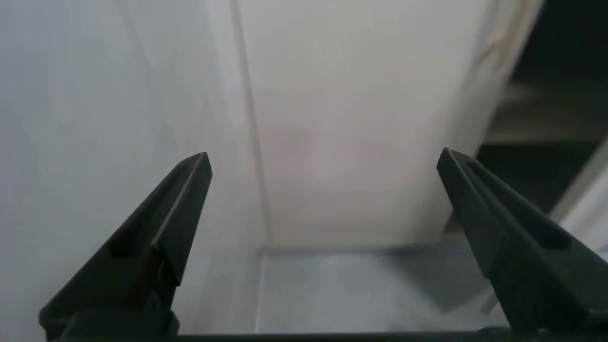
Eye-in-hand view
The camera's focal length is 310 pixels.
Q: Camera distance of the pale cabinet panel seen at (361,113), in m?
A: 0.510
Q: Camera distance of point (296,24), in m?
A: 0.406
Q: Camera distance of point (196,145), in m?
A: 0.340
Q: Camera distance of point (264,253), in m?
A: 0.806
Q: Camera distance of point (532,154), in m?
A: 0.590
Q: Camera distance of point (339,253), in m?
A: 0.839
